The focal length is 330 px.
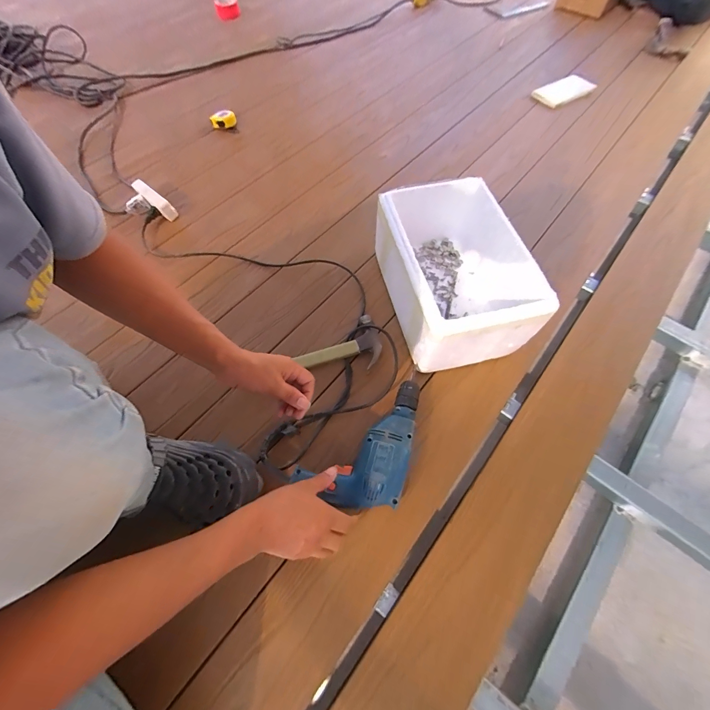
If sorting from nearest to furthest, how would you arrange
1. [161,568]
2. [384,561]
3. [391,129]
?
[161,568]
[384,561]
[391,129]

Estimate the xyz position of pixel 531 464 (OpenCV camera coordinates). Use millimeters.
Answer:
(324, 201, 601)

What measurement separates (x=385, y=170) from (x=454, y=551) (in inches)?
37.59

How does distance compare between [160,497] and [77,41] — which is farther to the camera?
[77,41]

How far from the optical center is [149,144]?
1.010 meters

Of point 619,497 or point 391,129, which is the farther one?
point 391,129

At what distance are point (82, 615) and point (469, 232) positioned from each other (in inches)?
31.72

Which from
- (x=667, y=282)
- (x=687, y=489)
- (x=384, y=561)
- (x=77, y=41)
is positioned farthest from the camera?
(x=77, y=41)

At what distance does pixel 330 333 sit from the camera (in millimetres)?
687

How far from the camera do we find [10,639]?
237mm

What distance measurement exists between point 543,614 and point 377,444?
0.428 meters

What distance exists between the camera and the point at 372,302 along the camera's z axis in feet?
2.370

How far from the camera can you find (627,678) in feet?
1.768

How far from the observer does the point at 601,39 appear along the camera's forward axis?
1.265 meters

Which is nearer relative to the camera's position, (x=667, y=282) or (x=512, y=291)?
(x=512, y=291)

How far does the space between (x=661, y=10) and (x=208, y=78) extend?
189.9 centimetres

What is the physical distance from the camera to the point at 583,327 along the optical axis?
73.7 centimetres

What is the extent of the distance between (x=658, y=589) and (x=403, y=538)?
494mm

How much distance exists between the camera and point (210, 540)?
0.354 meters

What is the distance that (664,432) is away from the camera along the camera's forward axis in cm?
66.1

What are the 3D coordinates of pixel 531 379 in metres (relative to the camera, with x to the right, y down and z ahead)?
(0.421, 0.058, 0.779)

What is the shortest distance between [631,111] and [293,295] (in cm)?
135.5

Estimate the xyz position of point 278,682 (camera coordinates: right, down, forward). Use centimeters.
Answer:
(-10.3, 44.4, 44.3)
